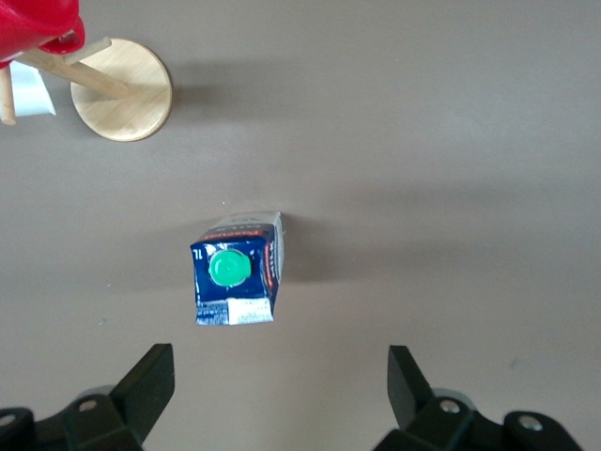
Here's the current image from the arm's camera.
point 119,132 distance from viewpoint - 472 millimetres
dist point 194,164 to point 119,132 - 103 millimetres
point 302,94 to point 48,83 straight line - 331 millimetres
point 48,83 distance from viewpoint - 469 millimetres
point 236,37 z-depth - 464 millimetres
